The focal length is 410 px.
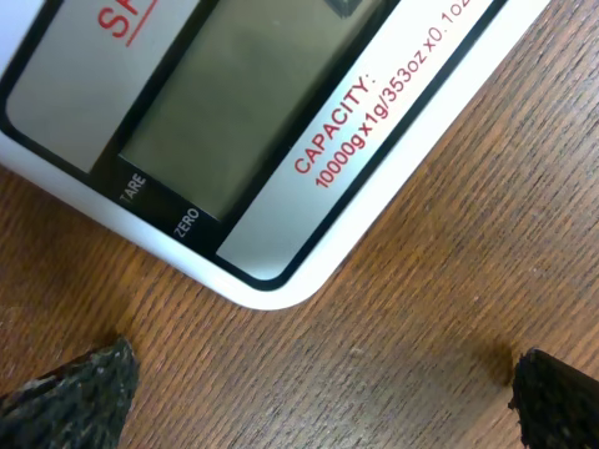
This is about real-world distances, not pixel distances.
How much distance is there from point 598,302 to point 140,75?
4.29 inches

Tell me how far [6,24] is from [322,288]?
0.074 meters

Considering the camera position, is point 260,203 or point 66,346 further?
point 66,346

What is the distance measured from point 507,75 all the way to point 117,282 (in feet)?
0.322

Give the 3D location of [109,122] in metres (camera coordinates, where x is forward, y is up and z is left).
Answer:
(0.069, 0.017, 0.031)

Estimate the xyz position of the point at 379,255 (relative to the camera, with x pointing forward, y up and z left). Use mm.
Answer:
(92, -7, -19)

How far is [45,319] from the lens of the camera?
101 mm

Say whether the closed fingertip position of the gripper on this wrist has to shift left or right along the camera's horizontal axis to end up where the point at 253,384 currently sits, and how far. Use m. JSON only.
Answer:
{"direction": "left", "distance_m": 0.018}

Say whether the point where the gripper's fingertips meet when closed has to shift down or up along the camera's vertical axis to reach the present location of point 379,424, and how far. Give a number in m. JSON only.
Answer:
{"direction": "down", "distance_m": 0.018}

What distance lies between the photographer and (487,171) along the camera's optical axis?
8.6cm

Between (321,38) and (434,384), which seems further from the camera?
(434,384)

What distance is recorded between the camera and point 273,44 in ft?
0.218

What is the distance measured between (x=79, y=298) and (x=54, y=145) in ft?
0.146

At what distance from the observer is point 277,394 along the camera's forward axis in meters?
0.102

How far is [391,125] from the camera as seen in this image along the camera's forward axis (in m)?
0.070

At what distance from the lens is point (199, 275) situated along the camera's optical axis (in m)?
0.078

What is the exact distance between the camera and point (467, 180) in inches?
3.43

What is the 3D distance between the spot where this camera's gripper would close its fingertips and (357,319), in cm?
1.3

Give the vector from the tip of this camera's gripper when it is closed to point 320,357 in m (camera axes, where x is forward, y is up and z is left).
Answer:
(0.004, 0.001, 0.002)

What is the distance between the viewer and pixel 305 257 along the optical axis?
0.077m

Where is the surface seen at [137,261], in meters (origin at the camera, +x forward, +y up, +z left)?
(0.096, -0.009, 0.037)

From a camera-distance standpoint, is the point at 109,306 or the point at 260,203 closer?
the point at 260,203

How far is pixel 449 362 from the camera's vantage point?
0.319 feet

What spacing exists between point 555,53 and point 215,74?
0.227 feet

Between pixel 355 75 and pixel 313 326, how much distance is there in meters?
0.058
